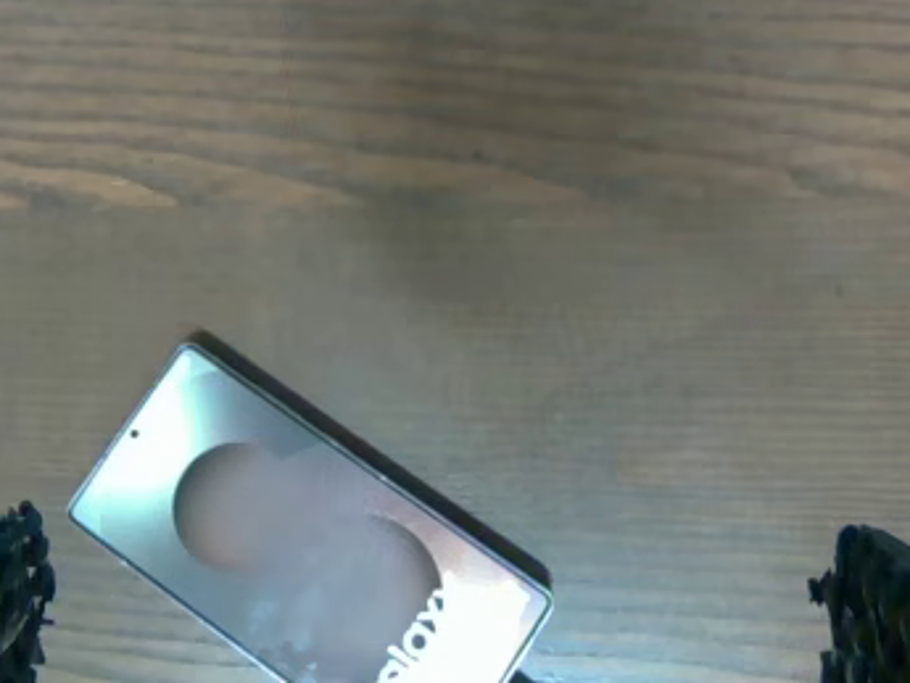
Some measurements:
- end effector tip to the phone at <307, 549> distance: 0.221 m
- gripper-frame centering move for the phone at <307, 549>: left: 0.052 m; down: 0.148 m
